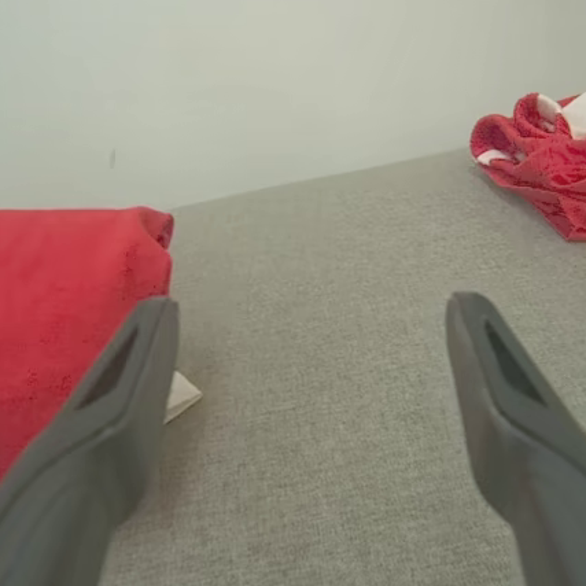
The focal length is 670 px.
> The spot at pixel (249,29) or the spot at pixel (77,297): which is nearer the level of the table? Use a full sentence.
The one that's lower is the spot at pixel (249,29).
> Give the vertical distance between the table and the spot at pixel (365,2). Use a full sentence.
Measured up from the table, the spot at pixel (365,2) is at 5.3 cm.
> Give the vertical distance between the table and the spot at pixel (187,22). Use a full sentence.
Relative to the table, the height of the spot at pixel (187,22) is 6.1 cm.
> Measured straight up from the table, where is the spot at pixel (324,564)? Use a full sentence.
Relative to the table, the height of the spot at pixel (324,564) is 0.0 cm.
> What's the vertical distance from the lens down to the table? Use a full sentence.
The camera is 17.9 cm above the table.
